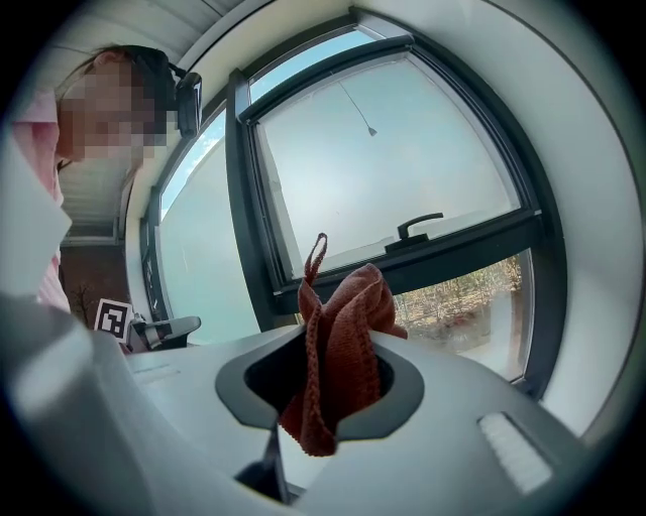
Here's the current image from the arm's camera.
Prompt: Can you tell how far the spot at pixel (244, 253) is from the camera? (in mm)
Response: About 487 mm.

Prompt: Depth estimate for the spot at pixel (205, 179), please. (in mm)
Response: About 792 mm.

Prompt: Is the spot at pixel (233, 194) less than 320 mm out from the lens? (yes/no)
Response: No.

Prompt: Where along the depth axis is the spot at pixel (431, 253), counting from the camera? (in mm)
Response: About 323 mm.

Prompt: Report the depth value at the spot at pixel (384, 250). (in mm)
Response: About 424 mm.

Prompt: I'd like to know the distance between the spot at pixel (205, 179) and the spot at pixel (413, 267). (in mm)
Response: About 1192 mm.

Prompt: I'd like the distance from the camera to the spot at pixel (413, 267). (in mm)
Response: About 344 mm.

